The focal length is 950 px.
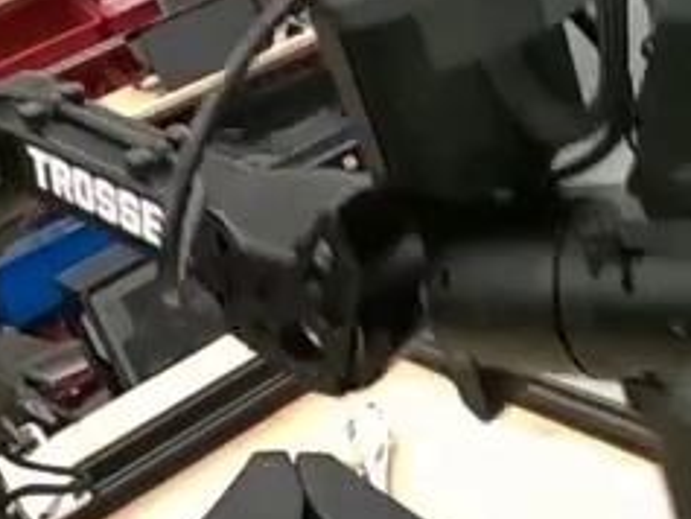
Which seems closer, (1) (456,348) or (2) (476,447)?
(1) (456,348)

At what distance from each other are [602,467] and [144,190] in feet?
1.219

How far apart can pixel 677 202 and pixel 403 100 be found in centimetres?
7.2

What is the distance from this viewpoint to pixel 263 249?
1.029ft

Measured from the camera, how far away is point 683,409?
0.573ft

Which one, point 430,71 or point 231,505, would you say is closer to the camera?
point 231,505

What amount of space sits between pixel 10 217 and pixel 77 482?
33.7 centimetres

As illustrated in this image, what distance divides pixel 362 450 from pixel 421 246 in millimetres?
419

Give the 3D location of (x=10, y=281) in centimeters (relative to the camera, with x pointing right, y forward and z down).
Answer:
(-96.0, 259.1, 6.0)

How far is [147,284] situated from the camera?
246.5cm

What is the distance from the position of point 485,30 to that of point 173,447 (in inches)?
22.91

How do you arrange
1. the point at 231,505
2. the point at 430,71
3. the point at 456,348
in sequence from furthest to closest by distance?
1. the point at 456,348
2. the point at 430,71
3. the point at 231,505

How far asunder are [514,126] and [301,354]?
0.107 meters

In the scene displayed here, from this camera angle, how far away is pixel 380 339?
1.004 ft

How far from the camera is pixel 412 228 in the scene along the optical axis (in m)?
0.295

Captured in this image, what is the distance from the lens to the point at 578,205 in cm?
26.3

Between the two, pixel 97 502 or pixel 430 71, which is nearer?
pixel 430 71

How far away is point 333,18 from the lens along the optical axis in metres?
0.257

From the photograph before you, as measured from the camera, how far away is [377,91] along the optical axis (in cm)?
26.1

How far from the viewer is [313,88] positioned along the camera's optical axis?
3388 millimetres

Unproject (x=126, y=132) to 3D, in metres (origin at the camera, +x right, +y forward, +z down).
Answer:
(-0.093, 0.394, -0.054)

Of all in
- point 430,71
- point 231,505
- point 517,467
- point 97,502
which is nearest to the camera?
point 231,505

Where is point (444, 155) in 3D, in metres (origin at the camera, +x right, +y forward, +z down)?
(0.026, 0.266, -0.028)
